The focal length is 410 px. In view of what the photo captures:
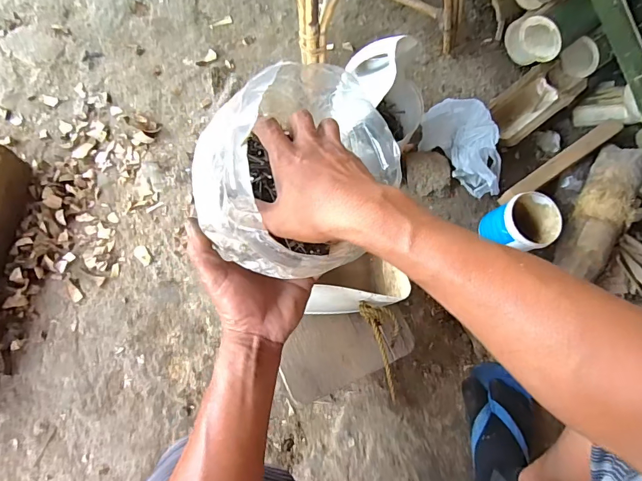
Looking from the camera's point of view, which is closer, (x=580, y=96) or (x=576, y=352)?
(x=576, y=352)

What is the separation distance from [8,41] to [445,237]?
1004 mm

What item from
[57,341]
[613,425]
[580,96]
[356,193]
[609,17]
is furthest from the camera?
[580,96]

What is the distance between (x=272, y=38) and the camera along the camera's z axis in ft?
2.914

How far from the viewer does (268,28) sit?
0.893 meters

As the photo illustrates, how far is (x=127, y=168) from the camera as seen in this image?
767 mm

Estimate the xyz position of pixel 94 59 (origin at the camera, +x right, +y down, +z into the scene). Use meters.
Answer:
(-0.464, -0.372, 0.832)

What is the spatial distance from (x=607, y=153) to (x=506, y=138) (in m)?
0.205

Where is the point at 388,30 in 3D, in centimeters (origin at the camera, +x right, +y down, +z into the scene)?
(15.6, -48.5, 93.5)

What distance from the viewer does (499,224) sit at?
0.712 m

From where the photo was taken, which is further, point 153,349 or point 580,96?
point 580,96

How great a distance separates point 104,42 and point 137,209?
1.274ft

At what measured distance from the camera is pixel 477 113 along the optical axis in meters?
0.736

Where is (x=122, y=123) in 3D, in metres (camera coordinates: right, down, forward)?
(-0.387, -0.228, 0.791)

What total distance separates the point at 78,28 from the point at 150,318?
2.084 ft

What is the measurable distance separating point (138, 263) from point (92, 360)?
17.0 centimetres

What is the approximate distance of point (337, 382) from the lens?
56.9 centimetres

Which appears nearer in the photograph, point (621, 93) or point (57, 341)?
point (57, 341)

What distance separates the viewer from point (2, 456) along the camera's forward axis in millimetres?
610

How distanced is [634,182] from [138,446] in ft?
3.218

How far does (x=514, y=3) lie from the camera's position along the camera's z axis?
3.062 feet

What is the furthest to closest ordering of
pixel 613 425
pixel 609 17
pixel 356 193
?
pixel 609 17, pixel 356 193, pixel 613 425

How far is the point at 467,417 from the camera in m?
0.666
